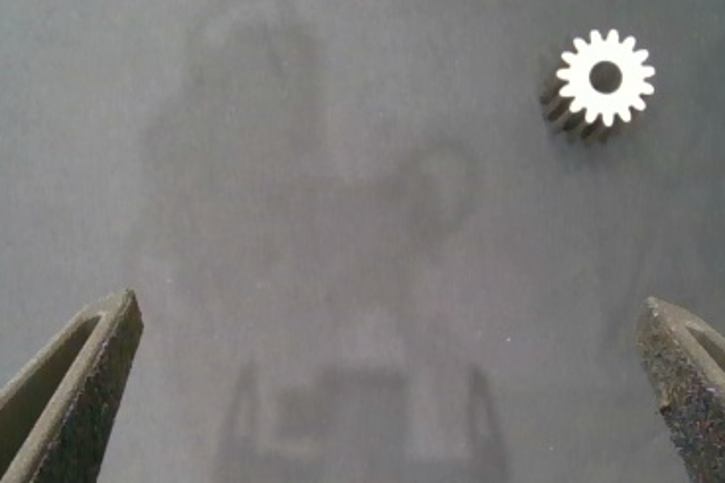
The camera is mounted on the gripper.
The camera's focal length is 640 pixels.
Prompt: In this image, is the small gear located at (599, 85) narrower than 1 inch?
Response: no

